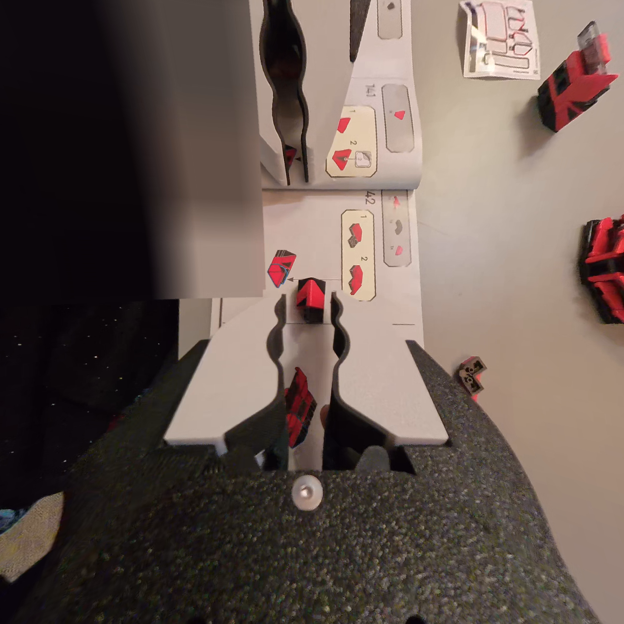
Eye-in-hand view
1. Quick sanity check: pixel (x=540, y=361) more than 0.3 m out from the camera?
No.
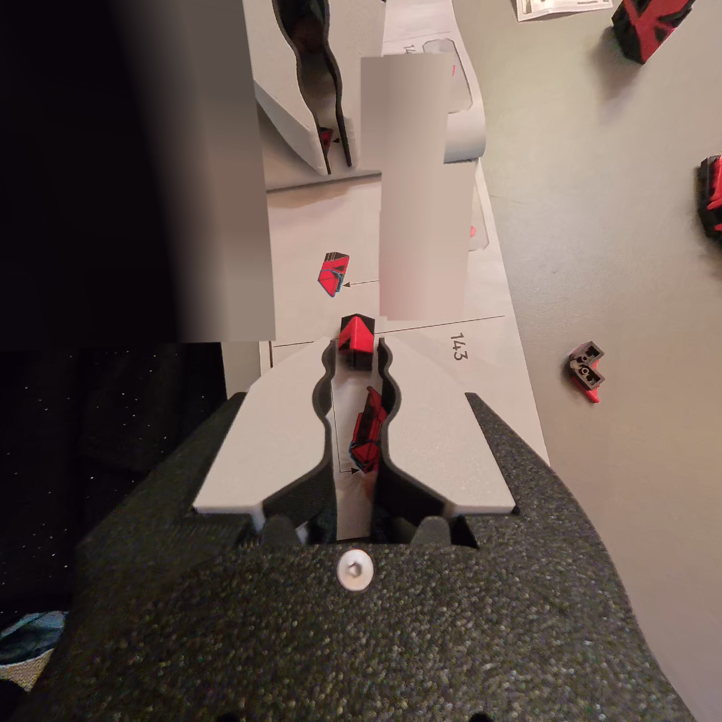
2. Quick sanity check: pixel (x=521, y=687) more than 0.07 m out from the camera?
No.
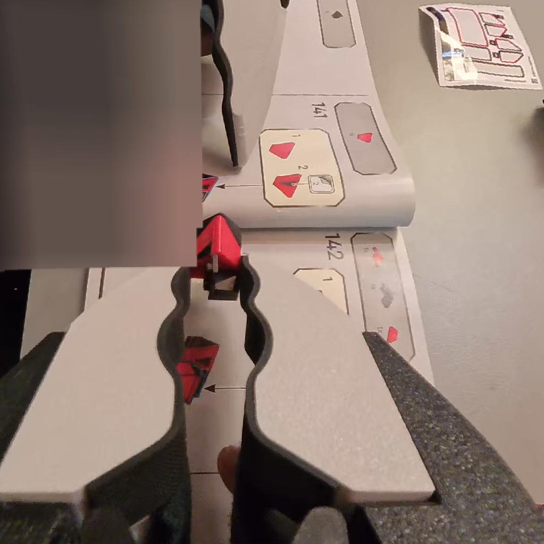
3. Quick sanity check: pixel (x=440, y=223) more than 0.4 m out from the camera?
No.
